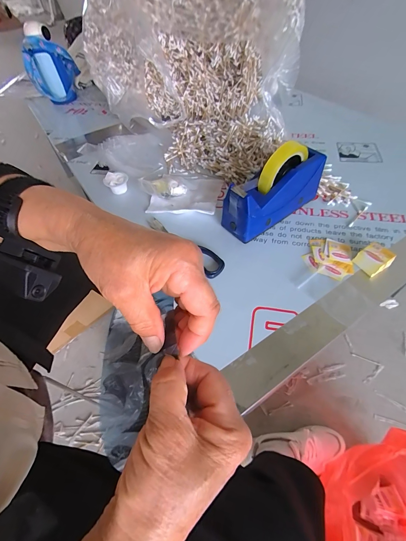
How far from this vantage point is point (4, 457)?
0.235m

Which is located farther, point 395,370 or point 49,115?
point 49,115

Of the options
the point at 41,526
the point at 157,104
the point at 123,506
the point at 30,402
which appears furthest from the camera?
the point at 157,104

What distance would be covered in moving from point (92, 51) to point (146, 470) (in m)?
0.979

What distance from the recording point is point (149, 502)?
0.132 metres

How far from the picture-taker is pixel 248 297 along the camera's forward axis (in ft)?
1.416

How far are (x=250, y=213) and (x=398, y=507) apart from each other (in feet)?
2.364

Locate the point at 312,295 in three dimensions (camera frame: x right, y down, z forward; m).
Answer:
(0.173, 0.039, 0.409)

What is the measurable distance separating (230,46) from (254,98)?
0.418 ft

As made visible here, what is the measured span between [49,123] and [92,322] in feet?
2.504

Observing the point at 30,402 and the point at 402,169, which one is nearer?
the point at 30,402

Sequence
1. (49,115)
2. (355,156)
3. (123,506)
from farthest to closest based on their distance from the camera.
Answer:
(49,115) → (355,156) → (123,506)

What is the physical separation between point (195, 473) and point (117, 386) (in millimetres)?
81

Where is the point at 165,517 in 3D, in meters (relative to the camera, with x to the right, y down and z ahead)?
(-0.019, 0.125, 0.131)

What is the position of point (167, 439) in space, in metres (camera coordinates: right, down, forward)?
(-0.020, 0.094, 0.144)

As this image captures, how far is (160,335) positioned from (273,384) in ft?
0.704

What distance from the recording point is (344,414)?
708 millimetres

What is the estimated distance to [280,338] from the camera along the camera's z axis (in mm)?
374

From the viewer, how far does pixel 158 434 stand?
146 mm

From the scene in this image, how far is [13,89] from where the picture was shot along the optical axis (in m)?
1.030

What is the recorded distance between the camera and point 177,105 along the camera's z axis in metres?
0.744

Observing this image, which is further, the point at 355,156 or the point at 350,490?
the point at 355,156

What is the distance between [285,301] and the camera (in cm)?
40.9
